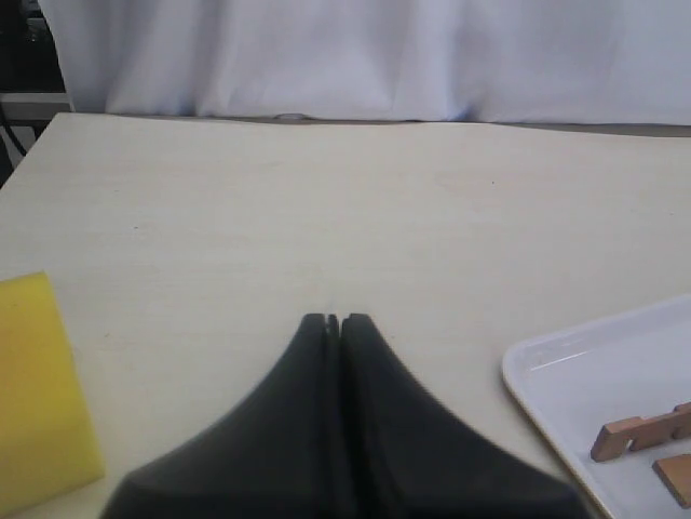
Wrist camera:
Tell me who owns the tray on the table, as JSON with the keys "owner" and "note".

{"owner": null, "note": "The photo can't show who owns the tray."}

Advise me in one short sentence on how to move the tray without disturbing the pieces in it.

Keep the tray level and lift it slowly so the loose pieces don't slide.

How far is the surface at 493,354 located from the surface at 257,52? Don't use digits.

seventeen inches

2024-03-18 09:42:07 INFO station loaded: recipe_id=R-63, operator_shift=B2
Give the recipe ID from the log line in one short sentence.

The recipe ID is R-63.

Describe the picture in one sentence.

Dark gripper fingers reach over a pale tabletop with a yellow object on the left, a white tray holding brown pieces on the right, and a light curtain behind.

